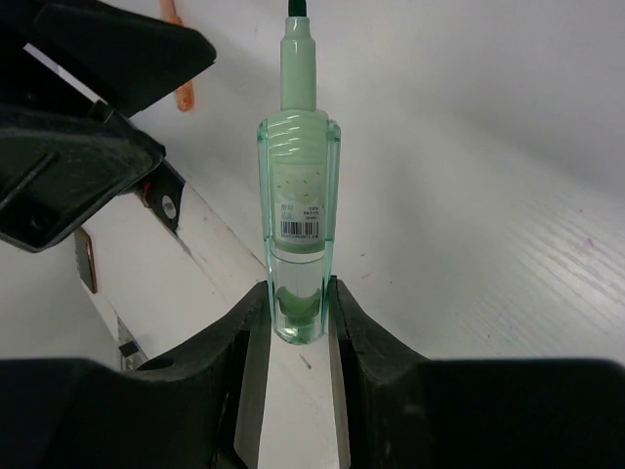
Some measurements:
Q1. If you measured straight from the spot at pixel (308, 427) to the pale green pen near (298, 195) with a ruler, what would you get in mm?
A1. 360 mm.

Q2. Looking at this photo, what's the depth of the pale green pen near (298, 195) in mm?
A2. 130 mm.

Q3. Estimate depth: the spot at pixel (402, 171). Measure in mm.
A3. 241 mm.

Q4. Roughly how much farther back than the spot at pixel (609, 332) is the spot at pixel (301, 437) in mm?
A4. 247 mm.

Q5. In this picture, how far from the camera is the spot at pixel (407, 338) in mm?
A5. 279 mm.

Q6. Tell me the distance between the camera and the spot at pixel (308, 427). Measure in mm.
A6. 415 mm.

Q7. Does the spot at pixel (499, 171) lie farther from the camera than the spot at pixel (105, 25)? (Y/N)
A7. Y.

